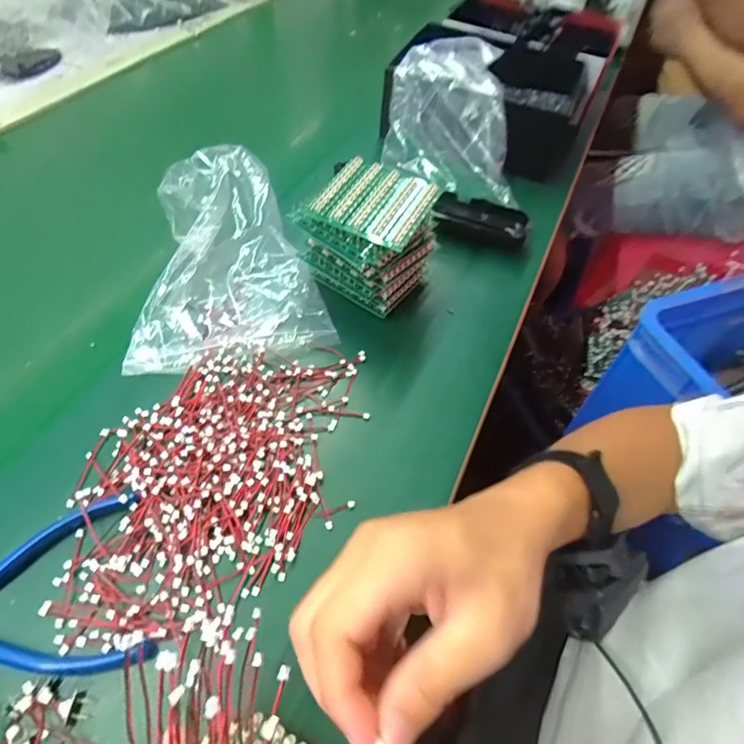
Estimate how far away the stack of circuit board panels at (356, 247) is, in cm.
42.0
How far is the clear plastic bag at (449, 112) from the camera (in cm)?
55.0
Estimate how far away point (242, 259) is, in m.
0.392
